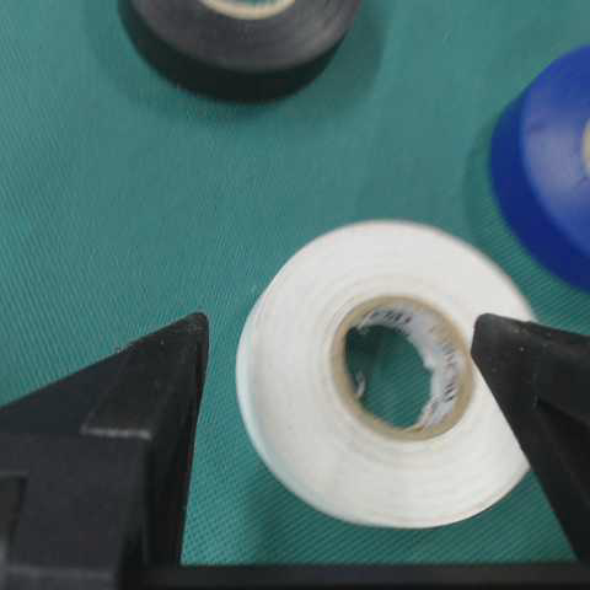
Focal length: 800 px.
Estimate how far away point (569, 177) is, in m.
0.215
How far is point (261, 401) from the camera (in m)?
0.189
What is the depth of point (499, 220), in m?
0.231
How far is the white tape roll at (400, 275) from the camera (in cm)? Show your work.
True size ≈ 7.5 cm
Edge pixels: (379, 525), (387, 221)
Apparent size = √((387 - 379)² + (525 - 221)²) = 304 px
Distance = focal length × true size / apparent size = 800 × 7.5 / 304 = 19.7 cm
